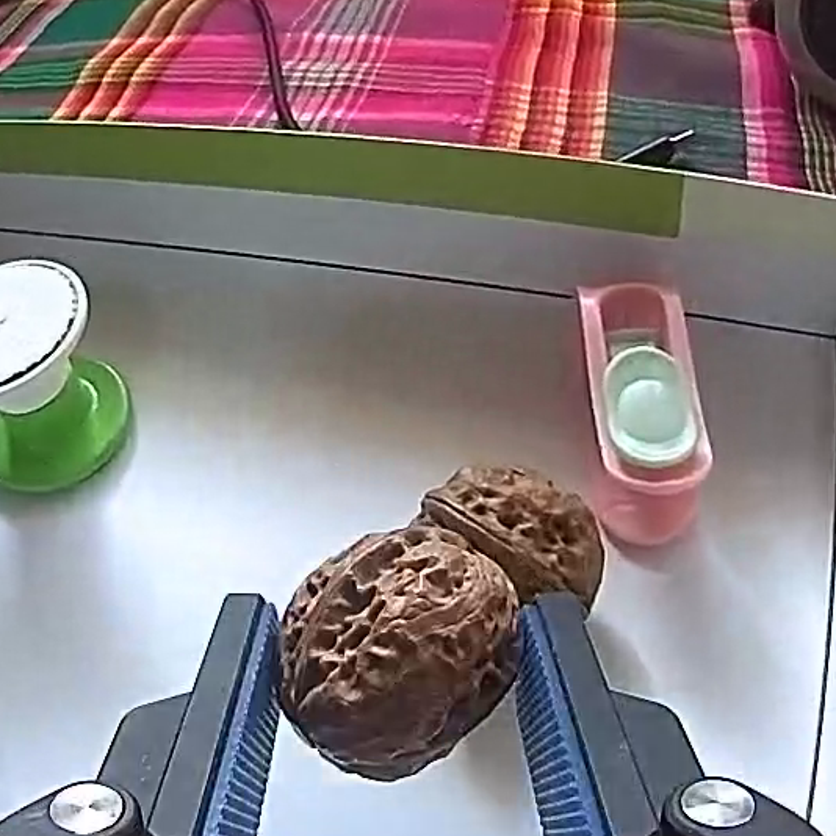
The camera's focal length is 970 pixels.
The answer for where the brown walnut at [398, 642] is vertically in the image relative to the green-rimmed box at [329, 324] is down.
Camera depth of the green-rimmed box at [329, 324] relative to the brown walnut: farther.
